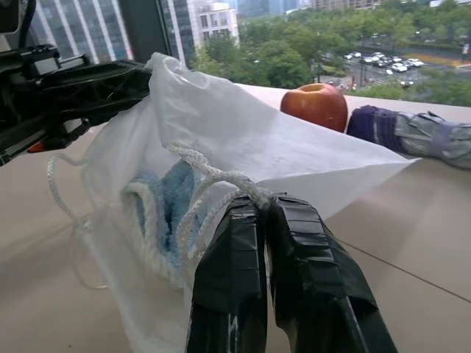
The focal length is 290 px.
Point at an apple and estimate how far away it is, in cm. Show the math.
Position in the image: (316, 103)
Edges: (287, 92), (347, 112)
Span in the image = √((347 − 287)² + (112 − 92)²) = 63 px
Real span ≈ 8.0 cm
Depth = focal length × real span / span in the image = 290 × 8.0 / 63 = 36.8 cm
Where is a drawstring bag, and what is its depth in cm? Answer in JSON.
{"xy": [200, 145], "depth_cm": 15.0}
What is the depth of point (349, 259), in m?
0.064
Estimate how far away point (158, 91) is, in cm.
14.5
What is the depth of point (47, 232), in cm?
30.3
